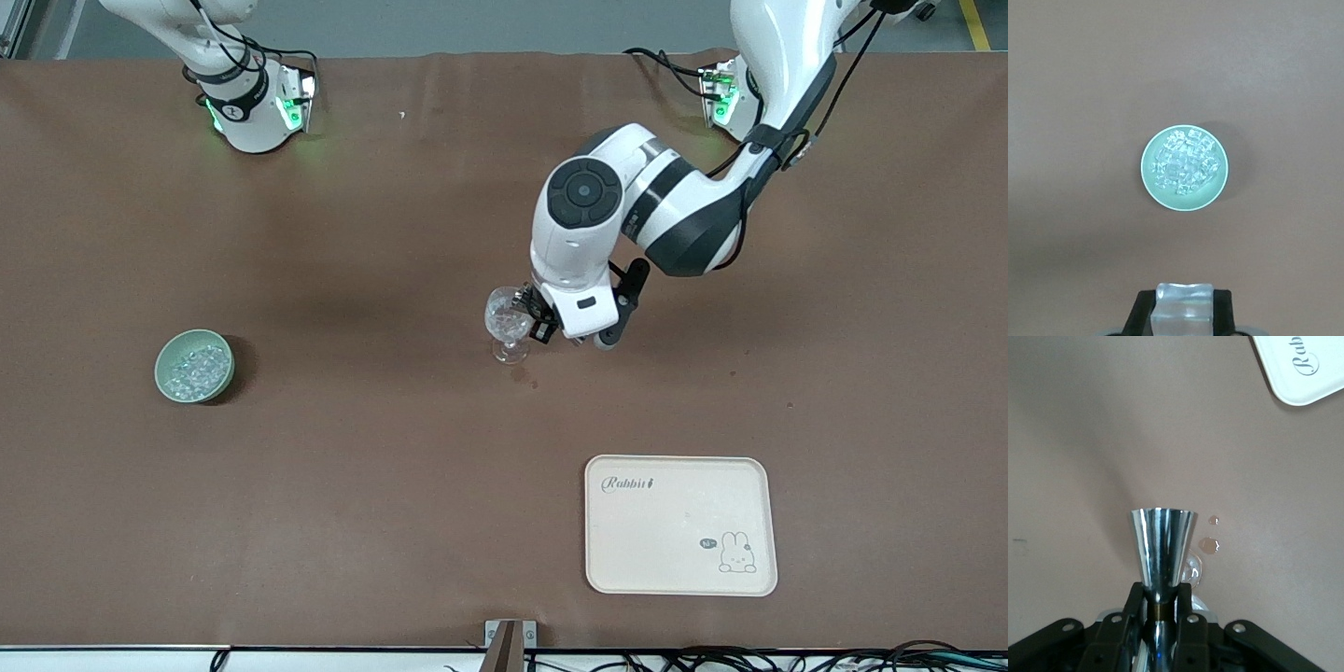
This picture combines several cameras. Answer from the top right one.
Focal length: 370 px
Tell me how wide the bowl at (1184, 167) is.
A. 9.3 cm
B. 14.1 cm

B.

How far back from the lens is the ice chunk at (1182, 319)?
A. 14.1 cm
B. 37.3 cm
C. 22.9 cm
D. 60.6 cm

A.

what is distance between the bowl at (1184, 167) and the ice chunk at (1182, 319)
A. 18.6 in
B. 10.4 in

A.

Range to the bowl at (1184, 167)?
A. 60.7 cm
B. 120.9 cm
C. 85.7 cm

A.

